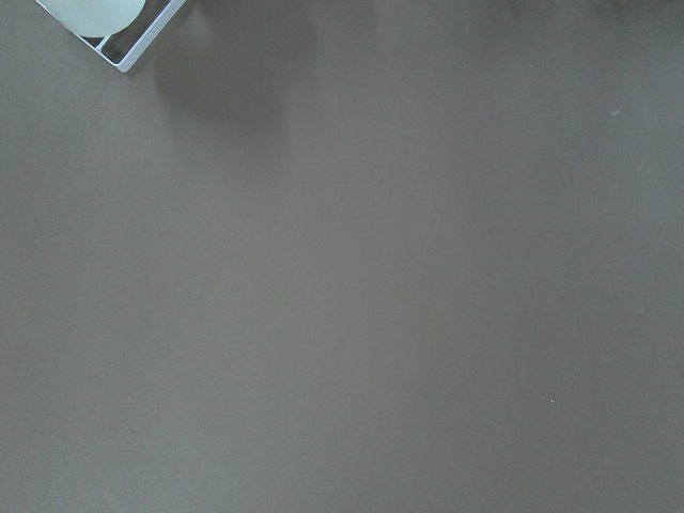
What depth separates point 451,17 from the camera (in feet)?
1.400

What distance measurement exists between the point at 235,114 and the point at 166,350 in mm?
210

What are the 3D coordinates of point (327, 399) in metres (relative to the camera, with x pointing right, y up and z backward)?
(-0.013, -0.118, -0.420)

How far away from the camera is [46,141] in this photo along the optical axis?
43.2 cm

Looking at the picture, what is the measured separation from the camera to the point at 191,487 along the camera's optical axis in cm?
42.1

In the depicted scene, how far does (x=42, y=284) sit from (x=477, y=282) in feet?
1.225

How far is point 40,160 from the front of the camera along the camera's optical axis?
17.00 inches

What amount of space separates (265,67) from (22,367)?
1.091 ft

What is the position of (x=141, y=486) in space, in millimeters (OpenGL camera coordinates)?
(-171, -193, -422)

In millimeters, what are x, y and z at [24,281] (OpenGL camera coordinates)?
(-276, -19, -429)

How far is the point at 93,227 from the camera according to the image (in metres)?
0.429

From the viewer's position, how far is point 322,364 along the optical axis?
0.421 meters

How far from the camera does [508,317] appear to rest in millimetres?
418

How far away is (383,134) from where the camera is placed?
42.5 cm

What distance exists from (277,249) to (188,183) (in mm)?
96

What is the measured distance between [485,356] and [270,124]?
0.882 feet

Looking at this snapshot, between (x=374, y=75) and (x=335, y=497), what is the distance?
0.360m

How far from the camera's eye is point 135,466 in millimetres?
422
